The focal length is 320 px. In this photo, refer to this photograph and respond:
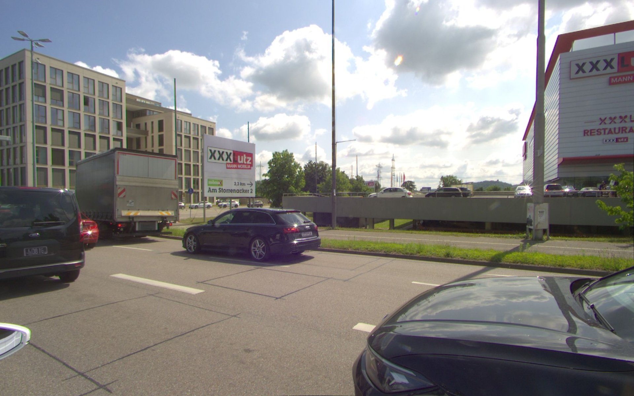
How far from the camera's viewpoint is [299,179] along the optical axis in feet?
125

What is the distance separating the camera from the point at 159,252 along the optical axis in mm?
10594

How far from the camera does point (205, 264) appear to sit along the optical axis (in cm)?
853

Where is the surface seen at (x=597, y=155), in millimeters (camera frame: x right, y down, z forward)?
(47998, -8057, 55608)

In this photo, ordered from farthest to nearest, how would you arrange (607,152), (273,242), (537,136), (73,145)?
1. (73,145)
2. (607,152)
3. (537,136)
4. (273,242)

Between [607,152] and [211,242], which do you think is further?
[607,152]

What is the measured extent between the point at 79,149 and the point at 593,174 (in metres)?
93.9

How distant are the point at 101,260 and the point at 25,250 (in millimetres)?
3779

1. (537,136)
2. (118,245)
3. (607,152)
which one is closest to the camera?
(537,136)

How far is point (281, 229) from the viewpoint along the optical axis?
8.42 meters

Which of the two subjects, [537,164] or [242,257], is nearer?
[242,257]

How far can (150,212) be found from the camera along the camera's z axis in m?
13.8

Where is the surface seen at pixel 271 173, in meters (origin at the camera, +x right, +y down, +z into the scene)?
(-5.32, -3.47, 37.66)

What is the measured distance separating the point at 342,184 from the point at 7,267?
46.5 meters

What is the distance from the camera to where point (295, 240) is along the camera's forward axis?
341 inches

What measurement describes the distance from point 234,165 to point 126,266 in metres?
17.3

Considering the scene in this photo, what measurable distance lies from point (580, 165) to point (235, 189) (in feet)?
202

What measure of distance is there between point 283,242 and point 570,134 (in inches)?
2685

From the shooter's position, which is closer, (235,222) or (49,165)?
(235,222)

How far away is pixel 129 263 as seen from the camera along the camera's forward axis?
28.3ft

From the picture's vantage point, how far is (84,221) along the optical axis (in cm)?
636

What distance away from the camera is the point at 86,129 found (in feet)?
208

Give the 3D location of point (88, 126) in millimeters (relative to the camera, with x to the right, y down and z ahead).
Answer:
(-45429, -14864, 64484)
